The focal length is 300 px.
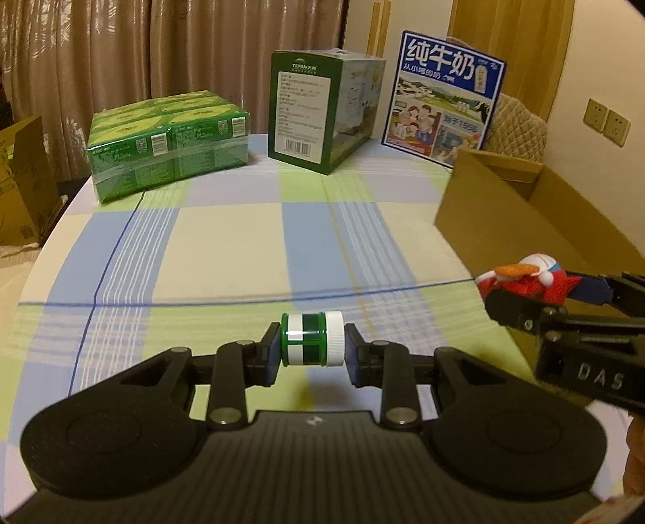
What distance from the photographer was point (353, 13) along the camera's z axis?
3.131ft

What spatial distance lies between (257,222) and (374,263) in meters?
0.157

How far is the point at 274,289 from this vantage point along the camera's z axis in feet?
1.006

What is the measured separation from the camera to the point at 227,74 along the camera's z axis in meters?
1.152

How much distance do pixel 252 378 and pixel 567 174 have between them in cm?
107.7

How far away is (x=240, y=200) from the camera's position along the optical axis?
1.371 ft

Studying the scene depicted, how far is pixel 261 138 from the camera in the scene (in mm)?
597

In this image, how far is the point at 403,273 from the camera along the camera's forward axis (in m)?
0.347

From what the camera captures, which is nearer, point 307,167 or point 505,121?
point 307,167

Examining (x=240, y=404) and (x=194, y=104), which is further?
(x=194, y=104)

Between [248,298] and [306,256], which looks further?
[306,256]

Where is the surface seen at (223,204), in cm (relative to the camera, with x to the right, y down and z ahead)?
(-12.8, -7.3, 40.6)

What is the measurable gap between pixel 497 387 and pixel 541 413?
0.016m

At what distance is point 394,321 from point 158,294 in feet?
0.795

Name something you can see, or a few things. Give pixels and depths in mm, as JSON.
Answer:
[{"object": "table", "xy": [226, 242], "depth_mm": 350}, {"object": "small green-and-white jar", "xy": [313, 339], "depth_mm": 138}]

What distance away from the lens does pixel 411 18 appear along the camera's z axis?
0.630 meters

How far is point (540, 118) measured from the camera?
66.3cm

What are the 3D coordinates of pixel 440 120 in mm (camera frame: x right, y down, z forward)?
(267, -292, 558)
